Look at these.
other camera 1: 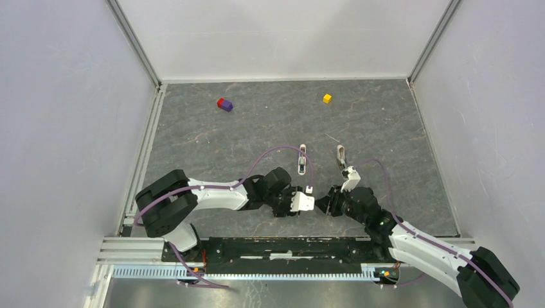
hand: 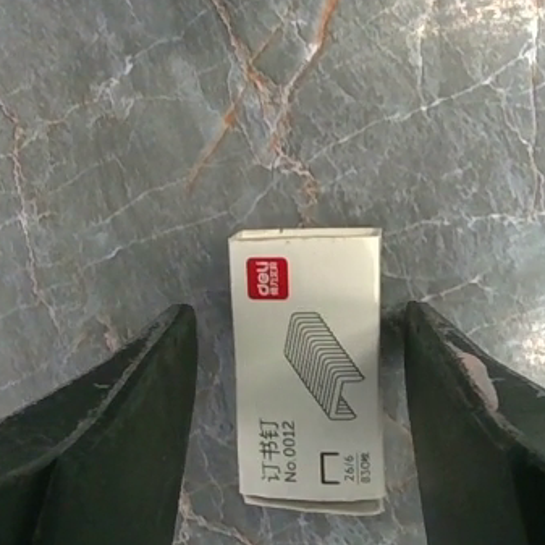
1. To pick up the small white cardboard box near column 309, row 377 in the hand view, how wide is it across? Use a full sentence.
A gripper closing on the small white cardboard box near column 309, row 377 in the hand view needs an opening of about 3 cm.
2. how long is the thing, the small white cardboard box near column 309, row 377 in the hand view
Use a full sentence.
Measured along its longest side, the small white cardboard box near column 309, row 377 in the hand view is about 6 cm.
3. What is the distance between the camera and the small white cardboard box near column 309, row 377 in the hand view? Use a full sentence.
Along the camera's viewing axis, the small white cardboard box near column 309, row 377 in the hand view is 14 cm out.
